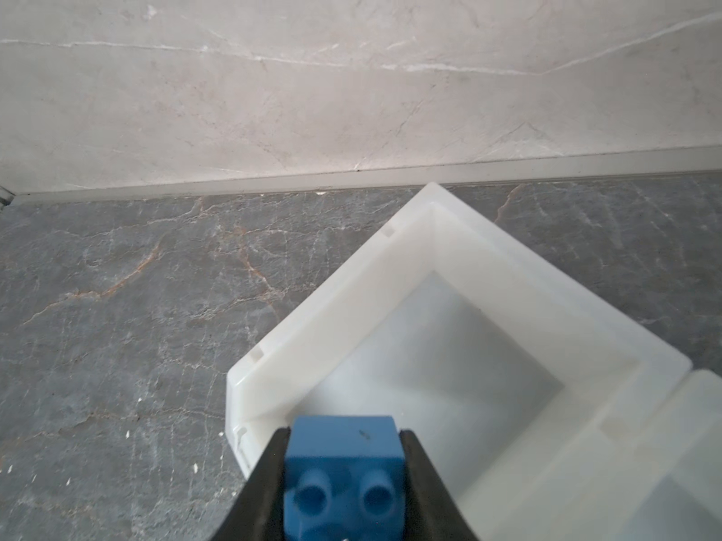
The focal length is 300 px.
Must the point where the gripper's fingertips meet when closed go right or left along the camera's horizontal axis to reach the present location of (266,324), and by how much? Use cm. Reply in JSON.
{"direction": "left", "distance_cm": 7.1}

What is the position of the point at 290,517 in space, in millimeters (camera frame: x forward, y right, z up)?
(71, -17, -55)

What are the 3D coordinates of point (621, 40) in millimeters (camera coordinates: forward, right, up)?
(185, 151, 125)

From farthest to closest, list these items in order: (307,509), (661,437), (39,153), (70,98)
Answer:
(39,153) > (70,98) > (661,437) > (307,509)

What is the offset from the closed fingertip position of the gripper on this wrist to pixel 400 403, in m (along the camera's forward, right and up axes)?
(0.095, 0.030, -0.027)

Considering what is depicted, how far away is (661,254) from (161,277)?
0.394 m

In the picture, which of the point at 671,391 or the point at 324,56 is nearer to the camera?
the point at 671,391

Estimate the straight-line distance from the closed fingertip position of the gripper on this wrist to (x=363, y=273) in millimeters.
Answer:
79

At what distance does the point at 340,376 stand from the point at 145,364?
0.181 meters

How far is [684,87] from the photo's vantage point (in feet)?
0.662

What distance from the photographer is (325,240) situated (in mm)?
261

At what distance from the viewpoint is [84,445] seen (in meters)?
0.238

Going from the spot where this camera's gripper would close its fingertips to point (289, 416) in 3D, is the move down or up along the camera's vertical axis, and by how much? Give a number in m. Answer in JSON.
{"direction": "down", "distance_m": 0.042}

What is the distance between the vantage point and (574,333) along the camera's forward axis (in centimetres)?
13.1

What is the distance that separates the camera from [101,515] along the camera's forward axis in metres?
0.212

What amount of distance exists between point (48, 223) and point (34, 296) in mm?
107

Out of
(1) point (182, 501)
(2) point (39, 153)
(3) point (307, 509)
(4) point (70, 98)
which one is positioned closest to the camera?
(3) point (307, 509)

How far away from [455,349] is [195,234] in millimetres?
266

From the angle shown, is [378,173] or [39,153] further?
[39,153]

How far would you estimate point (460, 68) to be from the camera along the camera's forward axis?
20.9 cm

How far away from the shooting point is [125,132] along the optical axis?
0.306m

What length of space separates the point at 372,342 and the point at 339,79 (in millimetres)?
183

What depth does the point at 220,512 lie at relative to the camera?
0.637 ft

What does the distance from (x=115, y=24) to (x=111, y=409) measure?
283 millimetres

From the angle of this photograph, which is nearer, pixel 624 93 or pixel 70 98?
pixel 624 93

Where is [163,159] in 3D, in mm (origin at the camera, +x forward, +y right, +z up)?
(333, -226, 119)

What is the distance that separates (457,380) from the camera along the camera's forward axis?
0.621 feet
